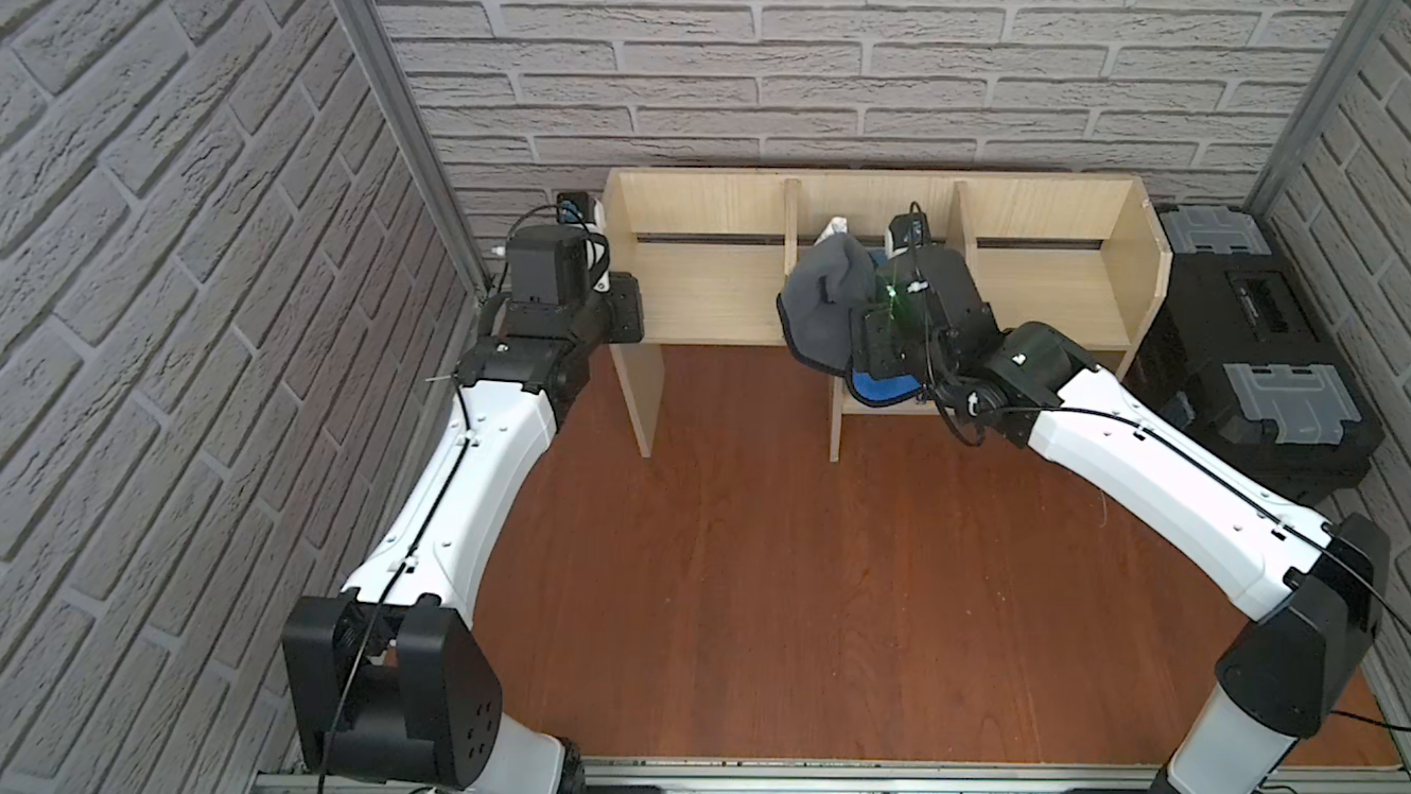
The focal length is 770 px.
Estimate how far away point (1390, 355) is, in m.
0.890
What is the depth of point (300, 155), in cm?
82.6
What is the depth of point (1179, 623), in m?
0.897
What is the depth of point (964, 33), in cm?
95.1
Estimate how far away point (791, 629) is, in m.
0.886
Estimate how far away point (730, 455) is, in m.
1.031
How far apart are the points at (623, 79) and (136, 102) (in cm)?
51.4
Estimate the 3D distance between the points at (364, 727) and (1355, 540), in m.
0.589
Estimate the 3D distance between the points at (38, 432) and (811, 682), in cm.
69.7
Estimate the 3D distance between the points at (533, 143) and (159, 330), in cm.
53.6
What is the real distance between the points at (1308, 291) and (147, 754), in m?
1.353
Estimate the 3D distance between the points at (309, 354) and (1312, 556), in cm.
94.1
